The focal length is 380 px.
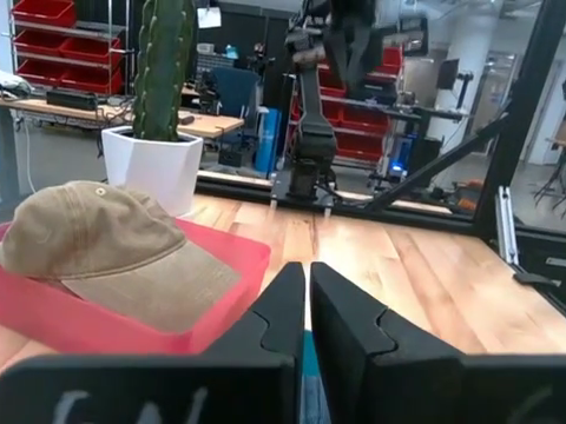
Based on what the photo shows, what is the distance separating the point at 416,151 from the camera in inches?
180.23

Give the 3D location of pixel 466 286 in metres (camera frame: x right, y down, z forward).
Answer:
(0.267, 0.109, 0.560)

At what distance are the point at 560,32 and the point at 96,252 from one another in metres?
0.783

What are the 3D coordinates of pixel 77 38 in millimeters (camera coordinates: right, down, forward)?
(-2841, -2399, 5167)

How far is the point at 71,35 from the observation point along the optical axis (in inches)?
203.18

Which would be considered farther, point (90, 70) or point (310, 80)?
point (90, 70)

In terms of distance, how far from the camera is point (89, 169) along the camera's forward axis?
3.670 meters

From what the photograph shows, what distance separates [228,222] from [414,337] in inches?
24.07

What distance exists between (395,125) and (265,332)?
5185mm

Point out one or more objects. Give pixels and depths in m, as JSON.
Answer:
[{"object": "tan cap", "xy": [106, 240], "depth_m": 0.320}, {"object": "white pot", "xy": [153, 167], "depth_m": 0.528}, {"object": "cactus", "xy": [162, 71], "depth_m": 0.516}, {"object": "pink bin", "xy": [24, 309], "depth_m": 0.318}, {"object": "wooden table", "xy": [423, 283], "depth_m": 0.552}]

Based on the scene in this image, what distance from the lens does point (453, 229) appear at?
2.581 feet

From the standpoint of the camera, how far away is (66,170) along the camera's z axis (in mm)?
3534

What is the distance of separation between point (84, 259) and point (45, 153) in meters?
4.326

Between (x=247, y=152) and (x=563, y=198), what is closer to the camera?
(x=247, y=152)

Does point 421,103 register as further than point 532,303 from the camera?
Yes

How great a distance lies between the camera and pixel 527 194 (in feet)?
14.397

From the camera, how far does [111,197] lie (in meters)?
0.341

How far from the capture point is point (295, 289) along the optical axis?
0.086m
